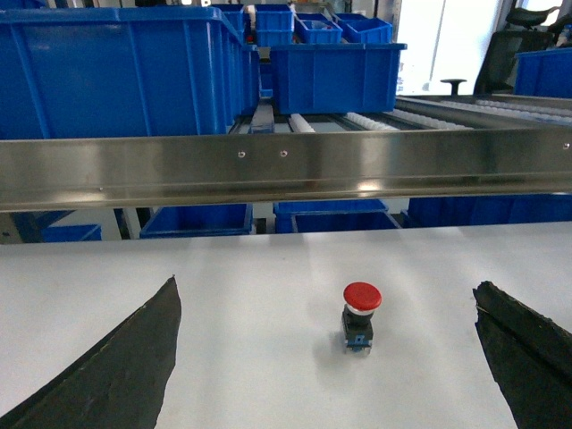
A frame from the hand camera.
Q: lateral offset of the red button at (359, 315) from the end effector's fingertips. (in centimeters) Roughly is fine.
6 centimeters right
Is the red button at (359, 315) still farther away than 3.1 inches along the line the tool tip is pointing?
yes
